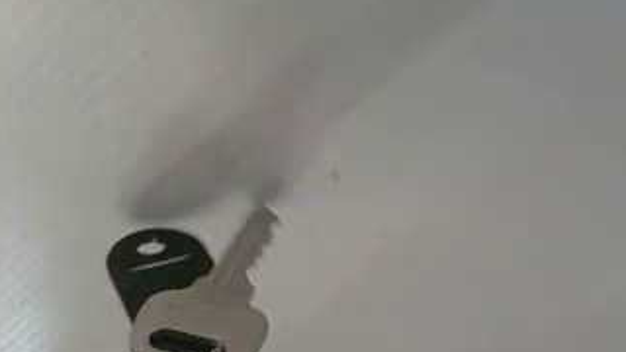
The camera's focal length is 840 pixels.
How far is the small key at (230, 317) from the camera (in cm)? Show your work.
True size: about 1.9 cm
Opposite edges: (200, 281), (259, 351)
Apparent size = sqrt((259 - 200)^2 + (351 - 281)^2) = 92 px
Distance = focal length * true size / apparent size = 840 * 1.9 / 92 = 17.3 cm
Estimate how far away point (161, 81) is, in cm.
16.0
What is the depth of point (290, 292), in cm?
21.7
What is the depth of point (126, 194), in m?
0.182
